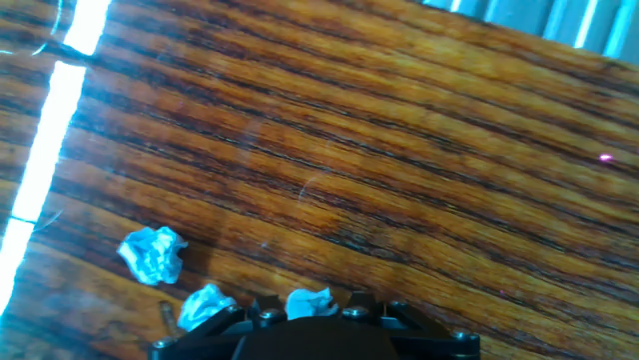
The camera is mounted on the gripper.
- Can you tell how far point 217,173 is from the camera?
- 0.287 m
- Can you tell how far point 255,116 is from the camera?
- 0.285 m
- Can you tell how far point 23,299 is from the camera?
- 0.295 m
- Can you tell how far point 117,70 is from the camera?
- 0.288 m
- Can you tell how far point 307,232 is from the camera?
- 0.287 m
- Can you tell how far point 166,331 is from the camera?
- 0.292 m
